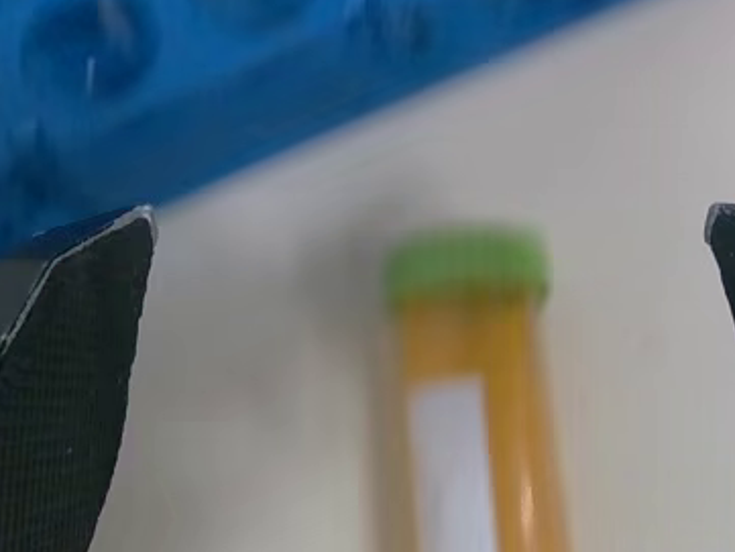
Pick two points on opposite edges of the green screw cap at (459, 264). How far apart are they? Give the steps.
Physical size ≈ 3.1 cm
Edges: (386, 269), (549, 260)
Apparent size = sqrt((549 - 386)^2 + (269 - 260)^2) = 163 px
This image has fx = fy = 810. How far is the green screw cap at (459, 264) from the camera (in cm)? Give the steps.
Distance = focal length * physical size / apparent size = 810 * 3.1 / 163 = 15.4 cm
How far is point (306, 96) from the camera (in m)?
0.18
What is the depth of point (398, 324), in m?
0.16
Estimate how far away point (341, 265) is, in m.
0.18
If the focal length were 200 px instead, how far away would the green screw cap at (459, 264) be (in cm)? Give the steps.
Distance = focal length * physical size / apparent size = 200 * 3.1 / 163 = 3.8 cm
